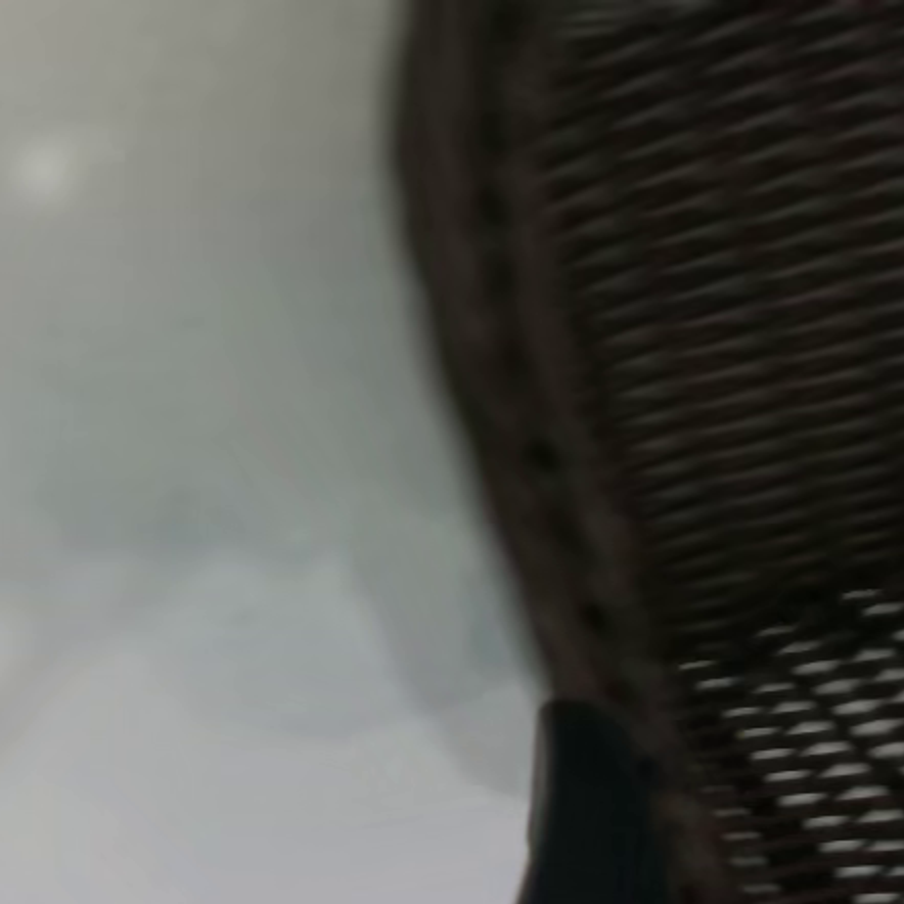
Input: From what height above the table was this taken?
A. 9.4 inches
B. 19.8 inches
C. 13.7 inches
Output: A. 9.4 inches
